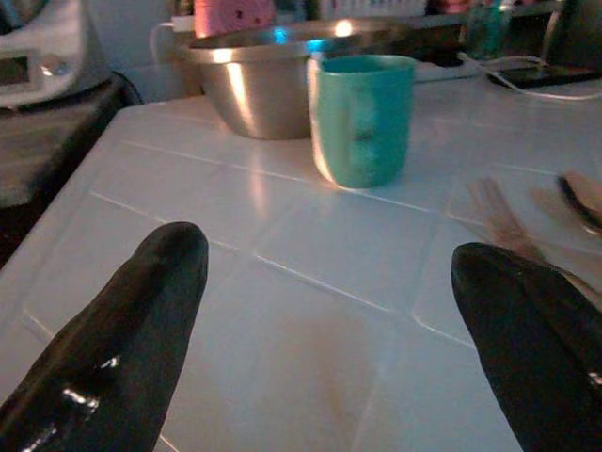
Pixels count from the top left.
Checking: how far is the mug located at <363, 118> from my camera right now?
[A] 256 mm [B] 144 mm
[A] 256 mm
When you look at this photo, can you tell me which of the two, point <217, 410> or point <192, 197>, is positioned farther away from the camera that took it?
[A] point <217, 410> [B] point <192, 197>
[B] point <192, 197>
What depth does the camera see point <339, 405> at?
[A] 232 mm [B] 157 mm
[B] 157 mm
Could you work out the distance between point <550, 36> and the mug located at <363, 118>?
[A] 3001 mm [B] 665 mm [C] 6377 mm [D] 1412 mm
[B] 665 mm
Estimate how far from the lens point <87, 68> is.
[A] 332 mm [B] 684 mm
[B] 684 mm
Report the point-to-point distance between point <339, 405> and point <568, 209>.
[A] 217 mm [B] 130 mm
[A] 217 mm
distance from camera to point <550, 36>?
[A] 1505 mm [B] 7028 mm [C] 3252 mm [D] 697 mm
[D] 697 mm
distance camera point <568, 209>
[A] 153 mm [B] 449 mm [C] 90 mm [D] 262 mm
[D] 262 mm
